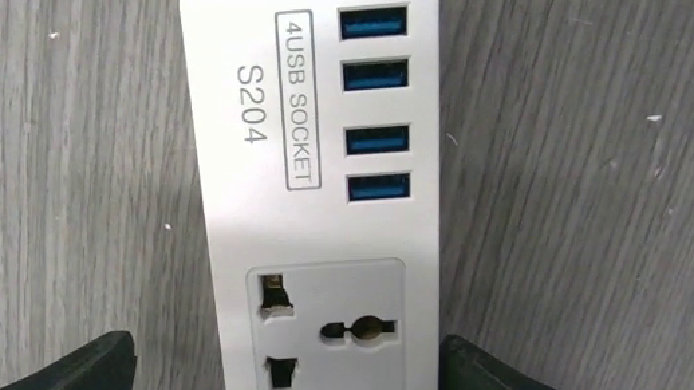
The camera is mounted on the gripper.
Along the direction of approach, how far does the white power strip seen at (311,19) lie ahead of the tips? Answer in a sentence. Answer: Only counting the approach direction, the white power strip is forward of the fingertip plane by 0.9 inches.
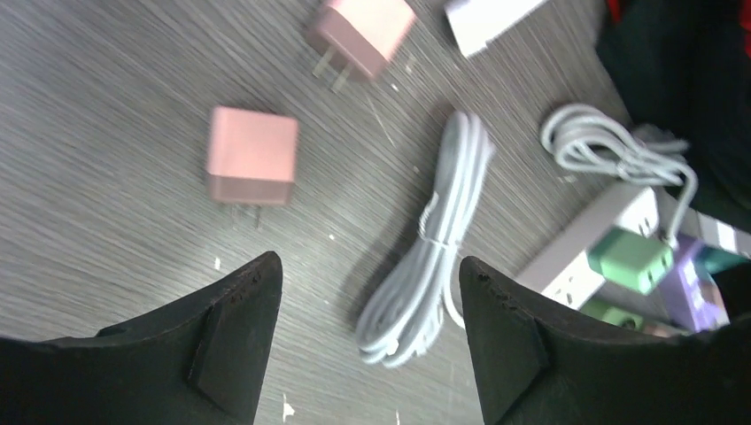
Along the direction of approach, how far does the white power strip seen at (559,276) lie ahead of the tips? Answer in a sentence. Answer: Only counting the approach direction, the white power strip seen at (559,276) is forward of the fingertip plane by 3.2 inches.
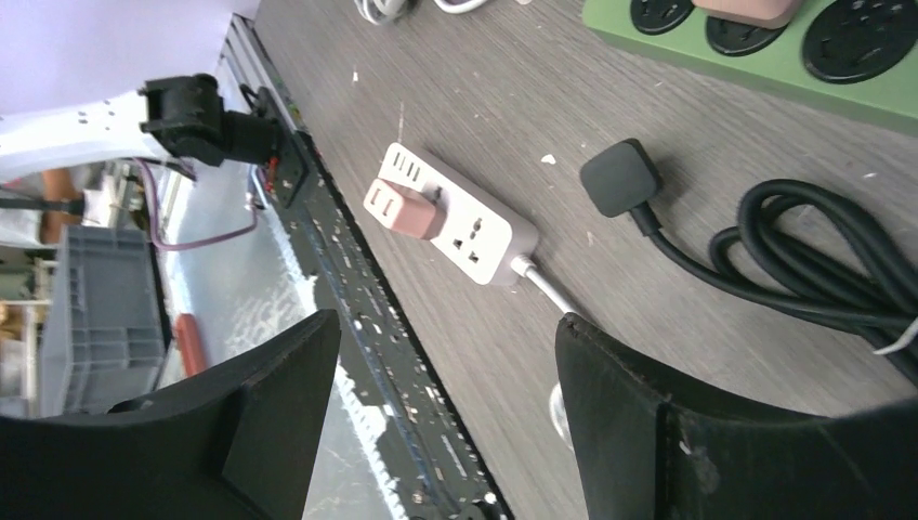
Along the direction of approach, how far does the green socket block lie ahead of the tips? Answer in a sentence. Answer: Only counting the approach direction, the green socket block is forward of the fingertip plane by 3.2 inches.
